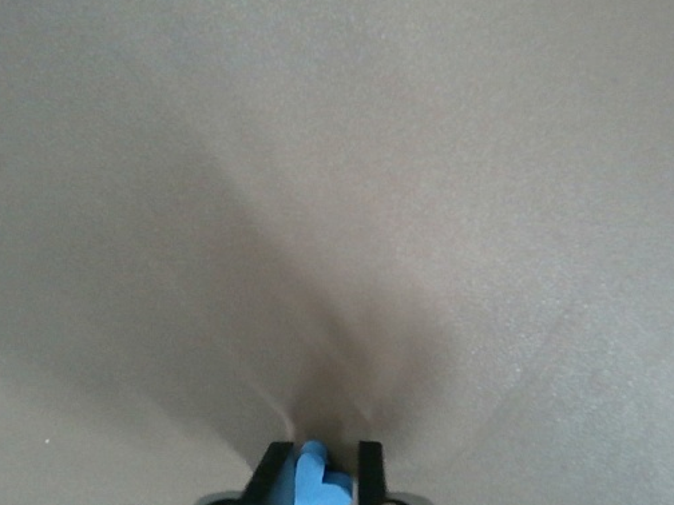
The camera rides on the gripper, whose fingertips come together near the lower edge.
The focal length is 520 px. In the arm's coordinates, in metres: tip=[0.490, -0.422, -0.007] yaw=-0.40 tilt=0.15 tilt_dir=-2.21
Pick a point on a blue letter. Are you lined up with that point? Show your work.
Blue letter: at (318, 488)
Where the gripper would land: (320, 491)
Offset right in the picture ≈ 0.000 m
Offset up in the picture ≈ 0.007 m
Picture right, in the arm's axes = (cos(yaw), sin(yaw)) = (cos(-0.40), sin(-0.40)) = (0.921, -0.389)
Picture up, in the arm's axes = (-sin(yaw), cos(yaw)) = (0.389, 0.921)
Move = offset right · picture right + offset up · picture up = 0.000 · (0.921, -0.389) + 0.007 · (0.389, 0.921) = (0.003, 0.006) m
Goal = tip + move = (0.490, -0.422) + (0.003, 0.006) = (0.493, -0.416) m
Length of the move = √(0.003² + 0.006²) = 0.007 m
Lined up (within 0.02 m)? 0.007 < 0.02, so yes
